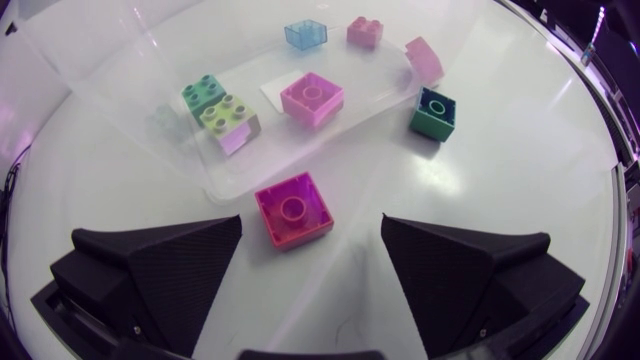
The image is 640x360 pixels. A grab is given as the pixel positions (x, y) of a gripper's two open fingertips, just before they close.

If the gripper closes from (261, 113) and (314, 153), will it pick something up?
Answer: No

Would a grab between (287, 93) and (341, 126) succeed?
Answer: Yes

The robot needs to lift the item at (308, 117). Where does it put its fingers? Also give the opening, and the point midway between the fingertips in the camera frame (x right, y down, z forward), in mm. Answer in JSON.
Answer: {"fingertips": [[269, 121], [349, 93]], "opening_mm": 66, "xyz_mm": [0, -43, 166]}

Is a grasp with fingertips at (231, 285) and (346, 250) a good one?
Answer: No

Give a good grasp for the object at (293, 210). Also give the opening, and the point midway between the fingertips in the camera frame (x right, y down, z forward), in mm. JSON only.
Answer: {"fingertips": [[252, 236], [338, 198]], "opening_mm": 54, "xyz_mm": [-8, 31, 125]}

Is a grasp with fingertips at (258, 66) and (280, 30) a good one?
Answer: No

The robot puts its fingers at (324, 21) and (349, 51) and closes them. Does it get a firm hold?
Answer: No

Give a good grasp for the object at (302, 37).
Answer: [[284, 47], [333, 26]]

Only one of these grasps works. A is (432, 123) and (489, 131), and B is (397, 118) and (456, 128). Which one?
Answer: B

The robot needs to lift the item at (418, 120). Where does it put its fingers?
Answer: [[398, 106], [458, 134]]

